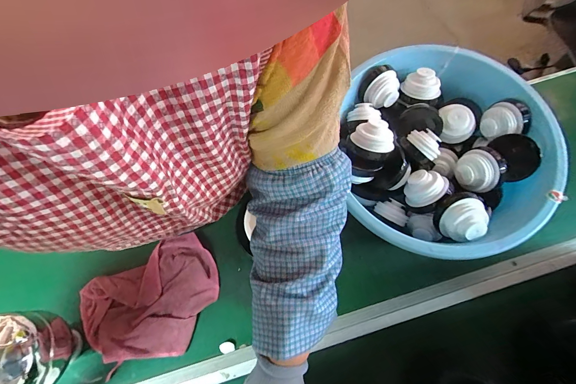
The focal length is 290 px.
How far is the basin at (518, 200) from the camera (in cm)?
50.3
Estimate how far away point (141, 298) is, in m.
0.508
